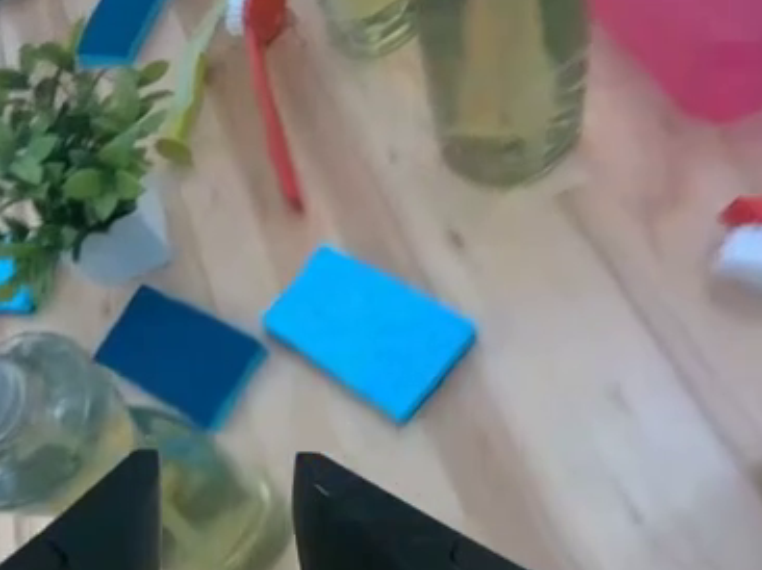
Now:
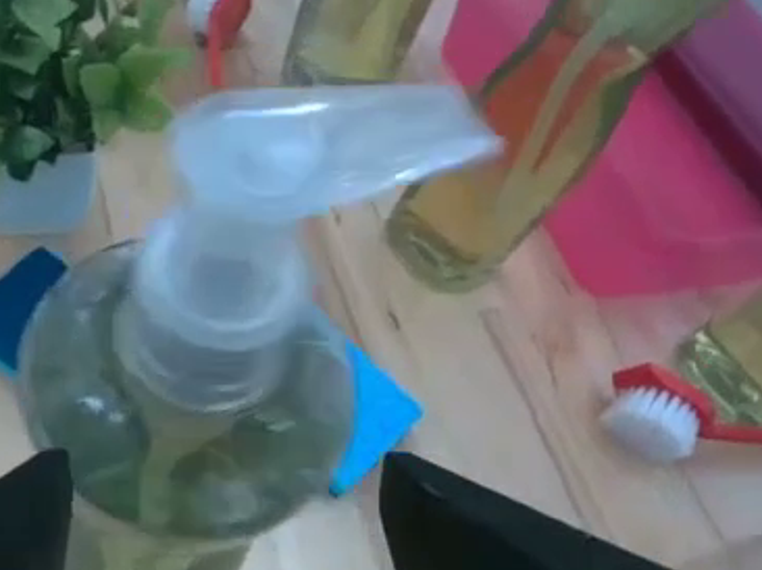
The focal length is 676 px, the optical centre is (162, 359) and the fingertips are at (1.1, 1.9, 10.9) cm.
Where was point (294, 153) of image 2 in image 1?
out of view
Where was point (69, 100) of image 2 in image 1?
[79, 200]
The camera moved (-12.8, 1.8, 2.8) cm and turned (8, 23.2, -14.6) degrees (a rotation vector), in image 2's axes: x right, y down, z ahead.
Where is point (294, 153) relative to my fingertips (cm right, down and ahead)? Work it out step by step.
Same point in image 1: out of view, so can't triangulate
Depth ≈ 9.6 cm
Right of the camera = (x − centre x) × depth / focal length = (294 − 162) × 9.6 / 676 = 1.9 cm
Down from the camera = (y − centre y) × depth / focal length = (153 − 359) × 9.6 / 676 = -2.9 cm
Offset = (right, down, depth) − fingertips = (1.9, -2.9, 9.6) − (1.1, 1.9, 10.9) = (0.8, -4.8, -1.3) cm
Would the fingertips close on that exact spot? no
